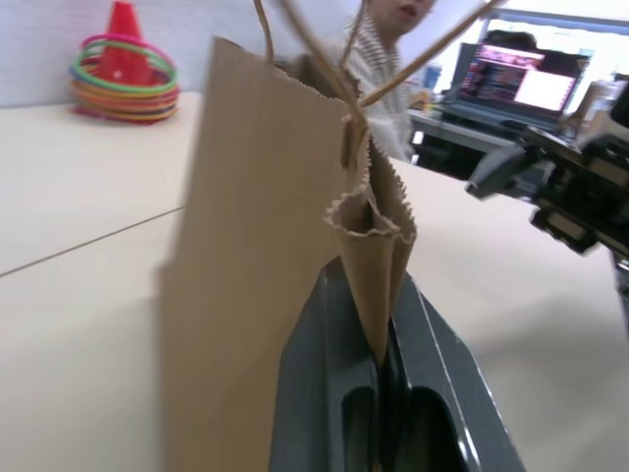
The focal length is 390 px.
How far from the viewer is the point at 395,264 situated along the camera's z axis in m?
0.066

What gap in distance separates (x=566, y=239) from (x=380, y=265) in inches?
8.35

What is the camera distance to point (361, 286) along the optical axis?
0.065 m

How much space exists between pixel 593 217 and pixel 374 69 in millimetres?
882

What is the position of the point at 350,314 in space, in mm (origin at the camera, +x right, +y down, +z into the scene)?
(6, 13, 66)

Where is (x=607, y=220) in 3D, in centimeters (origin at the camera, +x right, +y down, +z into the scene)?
(16.5, -1.0, 21.2)

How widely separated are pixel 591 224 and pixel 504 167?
0.068 metres

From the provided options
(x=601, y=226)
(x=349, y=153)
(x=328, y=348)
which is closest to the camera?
(x=328, y=348)

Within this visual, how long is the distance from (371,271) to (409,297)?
0.012 meters

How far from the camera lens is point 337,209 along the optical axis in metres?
0.069

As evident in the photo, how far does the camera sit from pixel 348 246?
66 millimetres

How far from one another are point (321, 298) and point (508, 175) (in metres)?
0.164

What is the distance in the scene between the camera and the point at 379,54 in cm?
98.3

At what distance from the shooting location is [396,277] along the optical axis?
6.6 cm

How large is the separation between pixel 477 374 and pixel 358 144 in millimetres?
49

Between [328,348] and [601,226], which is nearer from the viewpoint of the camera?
[328,348]

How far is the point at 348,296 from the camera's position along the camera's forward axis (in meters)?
0.069

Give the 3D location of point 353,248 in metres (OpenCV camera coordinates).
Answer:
(0.007, 0.002, 0.065)

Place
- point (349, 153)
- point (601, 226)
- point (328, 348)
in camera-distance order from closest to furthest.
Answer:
point (328, 348), point (349, 153), point (601, 226)

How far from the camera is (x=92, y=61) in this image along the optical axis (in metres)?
0.657

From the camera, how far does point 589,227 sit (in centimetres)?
21.2
